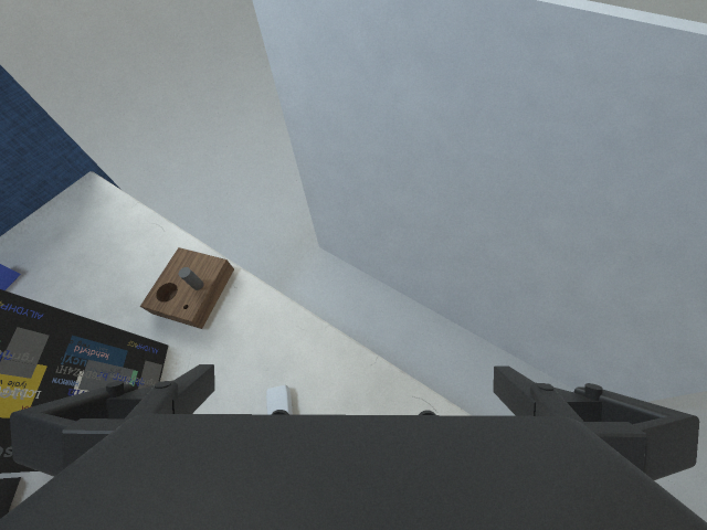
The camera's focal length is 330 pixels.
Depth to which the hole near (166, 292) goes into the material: 0.6 in
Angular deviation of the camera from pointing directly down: 30°
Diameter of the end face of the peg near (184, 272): 0.4 in
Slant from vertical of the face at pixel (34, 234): 90°
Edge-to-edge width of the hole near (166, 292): 0.8 in
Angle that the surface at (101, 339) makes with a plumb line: 14°
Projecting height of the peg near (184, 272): 1.0 in
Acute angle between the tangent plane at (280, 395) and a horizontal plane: 2°
